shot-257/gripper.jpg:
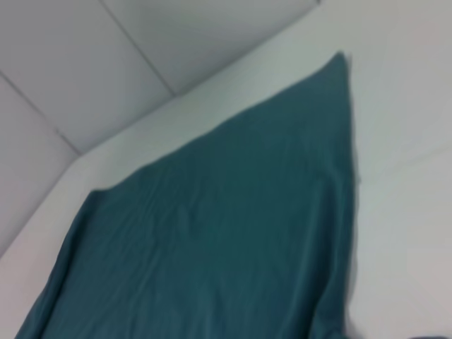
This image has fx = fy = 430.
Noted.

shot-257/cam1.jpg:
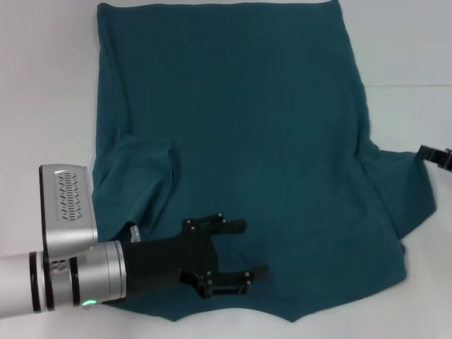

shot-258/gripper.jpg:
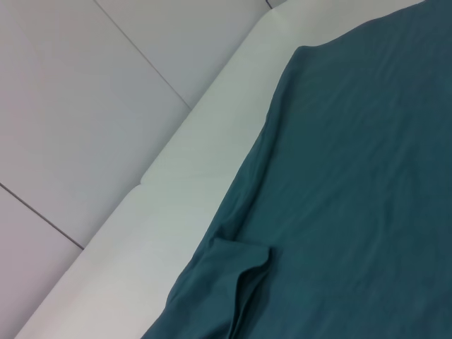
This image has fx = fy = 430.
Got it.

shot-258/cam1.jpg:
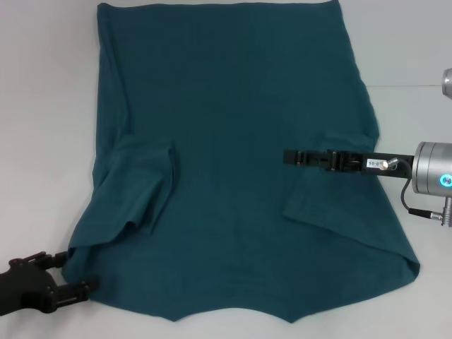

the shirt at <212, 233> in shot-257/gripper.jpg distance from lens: 473mm
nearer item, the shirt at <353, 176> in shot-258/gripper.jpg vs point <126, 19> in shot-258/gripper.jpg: the shirt at <353, 176> in shot-258/gripper.jpg
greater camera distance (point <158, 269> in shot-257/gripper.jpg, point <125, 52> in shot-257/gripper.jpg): point <125, 52> in shot-257/gripper.jpg
